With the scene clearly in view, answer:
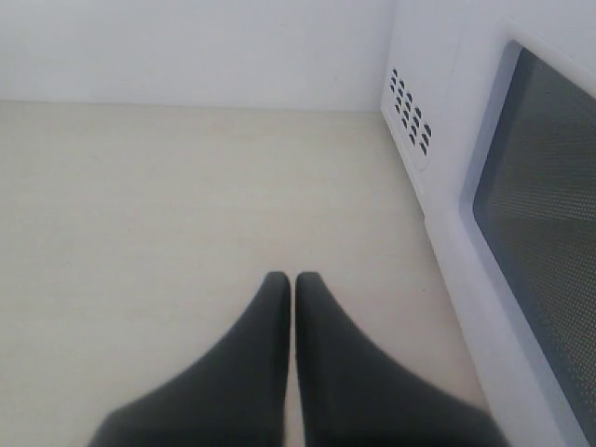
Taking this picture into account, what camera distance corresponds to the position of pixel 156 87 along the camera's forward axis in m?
0.673

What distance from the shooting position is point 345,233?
45.8 cm

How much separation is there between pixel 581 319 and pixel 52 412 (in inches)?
12.43

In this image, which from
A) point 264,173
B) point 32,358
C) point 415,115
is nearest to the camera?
point 32,358

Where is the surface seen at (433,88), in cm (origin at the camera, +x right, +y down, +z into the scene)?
(12.5, -10.4, 41.9)

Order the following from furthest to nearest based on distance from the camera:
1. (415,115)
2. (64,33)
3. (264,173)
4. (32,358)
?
(64,33), (264,173), (415,115), (32,358)

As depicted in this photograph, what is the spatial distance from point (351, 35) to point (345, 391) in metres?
0.624

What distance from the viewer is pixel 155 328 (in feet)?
1.165

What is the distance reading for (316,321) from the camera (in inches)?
3.40

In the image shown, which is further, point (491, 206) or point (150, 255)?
point (150, 255)

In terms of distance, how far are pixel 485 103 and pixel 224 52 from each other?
414 millimetres

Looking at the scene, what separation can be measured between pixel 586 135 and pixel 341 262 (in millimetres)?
236

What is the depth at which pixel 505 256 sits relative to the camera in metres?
0.307

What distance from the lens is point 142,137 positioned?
0.613 meters

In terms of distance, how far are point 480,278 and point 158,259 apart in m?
0.272

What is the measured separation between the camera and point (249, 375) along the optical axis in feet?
0.220

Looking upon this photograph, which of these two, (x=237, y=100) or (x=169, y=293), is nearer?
(x=169, y=293)

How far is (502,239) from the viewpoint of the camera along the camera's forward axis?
312 mm

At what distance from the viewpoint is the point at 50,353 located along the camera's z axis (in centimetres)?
33.4

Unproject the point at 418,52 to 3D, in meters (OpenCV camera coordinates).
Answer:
(0.124, -0.153, 0.468)

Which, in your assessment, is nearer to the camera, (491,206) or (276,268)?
(491,206)

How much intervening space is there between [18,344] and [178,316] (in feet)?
0.373

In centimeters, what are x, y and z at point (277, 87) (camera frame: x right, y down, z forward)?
(-2.7, -17.0, 67.4)
